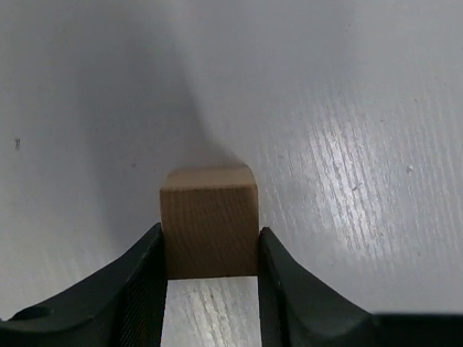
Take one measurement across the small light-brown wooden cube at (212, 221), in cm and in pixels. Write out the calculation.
Actual size ≈ 2.9 cm
Edge pixels: (162, 224), (257, 220)
Apparent size = sqrt((257 - 162)^2 + (224 - 220)^2) = 95 px
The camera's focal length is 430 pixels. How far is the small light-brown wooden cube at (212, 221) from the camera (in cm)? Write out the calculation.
Depth = focal length * actual size / apparent size = 430 * 2.9 / 95 = 13.1 cm
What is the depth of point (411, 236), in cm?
16.8
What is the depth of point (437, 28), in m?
0.151
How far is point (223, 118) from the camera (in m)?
0.155
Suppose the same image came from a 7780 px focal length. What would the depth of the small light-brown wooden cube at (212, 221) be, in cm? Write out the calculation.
Depth = focal length * actual size / apparent size = 7780 * 2.9 / 95 = 237.5 cm
